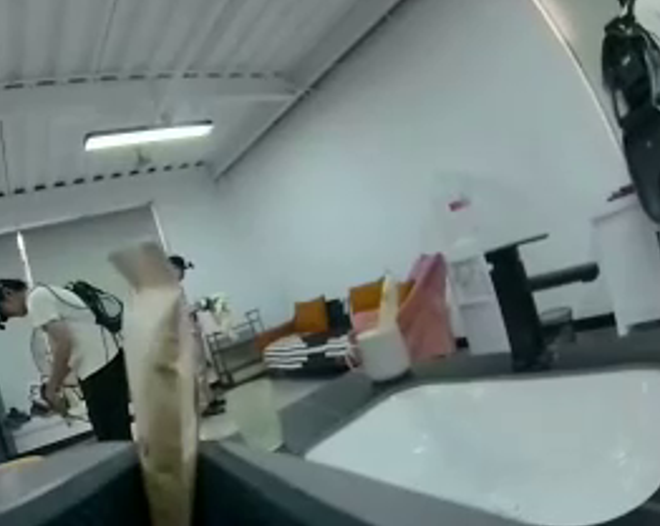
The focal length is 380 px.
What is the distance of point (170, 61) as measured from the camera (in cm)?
267.4

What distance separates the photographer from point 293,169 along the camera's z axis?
437.6cm

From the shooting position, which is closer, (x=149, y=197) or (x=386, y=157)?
(x=386, y=157)

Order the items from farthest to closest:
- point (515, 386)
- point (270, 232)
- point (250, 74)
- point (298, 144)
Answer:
point (270, 232) → point (298, 144) → point (250, 74) → point (515, 386)

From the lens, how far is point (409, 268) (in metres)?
3.70

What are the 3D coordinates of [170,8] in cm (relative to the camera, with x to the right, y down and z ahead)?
(-96.2, -176.6, 212.7)

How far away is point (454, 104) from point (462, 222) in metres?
0.96

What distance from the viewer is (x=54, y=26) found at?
5.521 feet

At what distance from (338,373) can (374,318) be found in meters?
1.22

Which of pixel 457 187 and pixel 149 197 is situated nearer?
pixel 457 187

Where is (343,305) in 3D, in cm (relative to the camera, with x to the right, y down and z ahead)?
(15.6, 46.1, 423.8)

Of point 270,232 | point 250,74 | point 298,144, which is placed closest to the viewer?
point 250,74

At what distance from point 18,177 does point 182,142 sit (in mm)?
2002

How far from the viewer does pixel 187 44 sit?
2.58 meters

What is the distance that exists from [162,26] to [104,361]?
7.649 ft

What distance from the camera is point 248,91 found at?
3.44 meters

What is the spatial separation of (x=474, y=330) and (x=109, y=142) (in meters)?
3.23

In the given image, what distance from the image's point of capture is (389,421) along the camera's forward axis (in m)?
0.64

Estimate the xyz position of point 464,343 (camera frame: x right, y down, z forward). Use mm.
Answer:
(1080, 624, 3127)

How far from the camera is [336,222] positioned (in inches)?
163.66

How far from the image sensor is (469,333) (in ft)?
9.76

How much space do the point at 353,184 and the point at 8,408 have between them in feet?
14.58

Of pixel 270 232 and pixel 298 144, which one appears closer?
pixel 298 144
